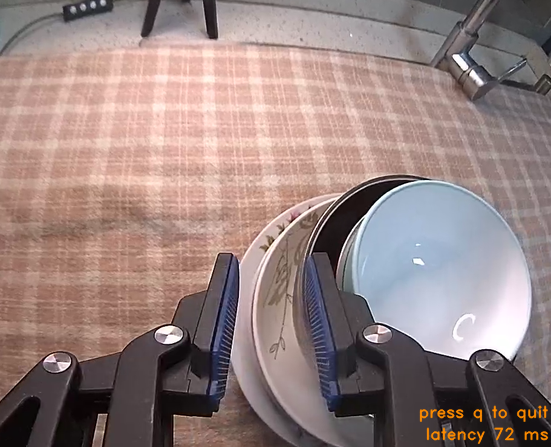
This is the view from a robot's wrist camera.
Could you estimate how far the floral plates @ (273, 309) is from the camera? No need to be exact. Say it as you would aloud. Nine inches
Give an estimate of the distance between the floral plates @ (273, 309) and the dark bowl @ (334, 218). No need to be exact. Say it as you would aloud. Three inches
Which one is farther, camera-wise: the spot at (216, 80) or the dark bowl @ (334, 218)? The spot at (216, 80)
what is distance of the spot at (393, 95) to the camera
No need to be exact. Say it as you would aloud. Fifteen inches
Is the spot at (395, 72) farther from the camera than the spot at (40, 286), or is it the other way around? The spot at (395, 72)
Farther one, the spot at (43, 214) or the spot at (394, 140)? The spot at (394, 140)
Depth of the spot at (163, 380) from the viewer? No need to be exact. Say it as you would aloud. Three inches
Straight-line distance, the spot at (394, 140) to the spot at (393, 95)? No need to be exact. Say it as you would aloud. Three inches
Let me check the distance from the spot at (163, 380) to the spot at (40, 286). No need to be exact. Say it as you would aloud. Eight inches
